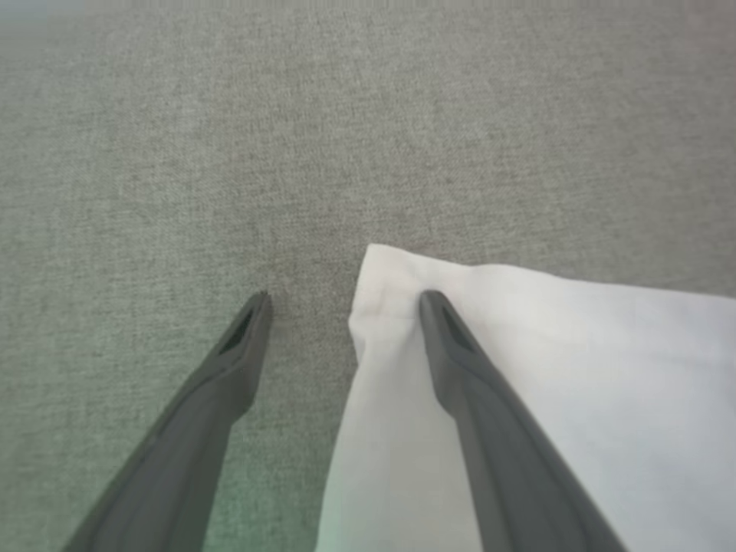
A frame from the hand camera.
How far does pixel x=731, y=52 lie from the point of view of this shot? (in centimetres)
roughly 11.8 centimetres
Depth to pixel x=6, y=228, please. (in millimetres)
roughly 90 millimetres
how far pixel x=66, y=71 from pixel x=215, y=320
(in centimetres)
roughly 9.2 centimetres
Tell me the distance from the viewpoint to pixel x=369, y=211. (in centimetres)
roughly 9.5 centimetres
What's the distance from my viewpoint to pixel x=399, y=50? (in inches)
roughly 4.4 inches
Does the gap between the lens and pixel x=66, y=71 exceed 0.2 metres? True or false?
false
